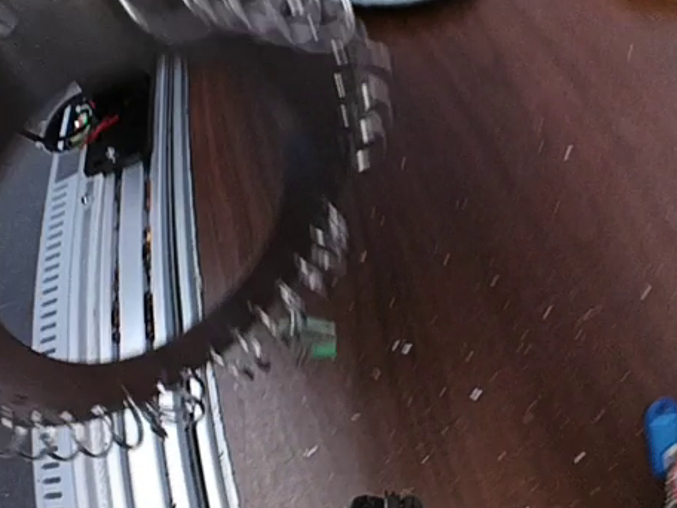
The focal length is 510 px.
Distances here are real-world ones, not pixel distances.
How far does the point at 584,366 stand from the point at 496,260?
8.9 centimetres

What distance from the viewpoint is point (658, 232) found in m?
0.301

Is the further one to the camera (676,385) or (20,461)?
(20,461)

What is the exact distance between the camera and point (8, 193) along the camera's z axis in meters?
0.445

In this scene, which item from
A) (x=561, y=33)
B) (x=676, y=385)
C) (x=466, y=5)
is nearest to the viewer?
(x=676, y=385)

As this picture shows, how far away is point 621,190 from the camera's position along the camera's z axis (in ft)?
1.058

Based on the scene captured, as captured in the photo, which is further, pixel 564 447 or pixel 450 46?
pixel 450 46

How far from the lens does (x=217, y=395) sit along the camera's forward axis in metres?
0.308

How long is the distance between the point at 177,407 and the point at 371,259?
162mm

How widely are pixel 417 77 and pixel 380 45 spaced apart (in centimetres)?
6.1

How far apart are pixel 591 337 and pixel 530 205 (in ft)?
0.336

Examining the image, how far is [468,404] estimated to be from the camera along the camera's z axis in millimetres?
276

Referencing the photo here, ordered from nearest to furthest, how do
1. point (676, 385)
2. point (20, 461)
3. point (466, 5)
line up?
point (676, 385) < point (20, 461) < point (466, 5)

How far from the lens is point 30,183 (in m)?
0.444

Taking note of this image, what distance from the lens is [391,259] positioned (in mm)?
332

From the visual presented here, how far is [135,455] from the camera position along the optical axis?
29.7cm

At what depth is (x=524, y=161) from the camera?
35.0 centimetres

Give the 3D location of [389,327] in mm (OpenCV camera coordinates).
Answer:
(32, 46, 309)

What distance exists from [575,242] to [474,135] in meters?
0.116

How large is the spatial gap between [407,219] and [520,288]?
0.091m

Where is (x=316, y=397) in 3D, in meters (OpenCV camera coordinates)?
(-0.014, 0.086, 0.296)

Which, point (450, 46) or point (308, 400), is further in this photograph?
point (450, 46)

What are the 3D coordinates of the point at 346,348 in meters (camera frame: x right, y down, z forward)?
(0.005, 0.058, 0.308)
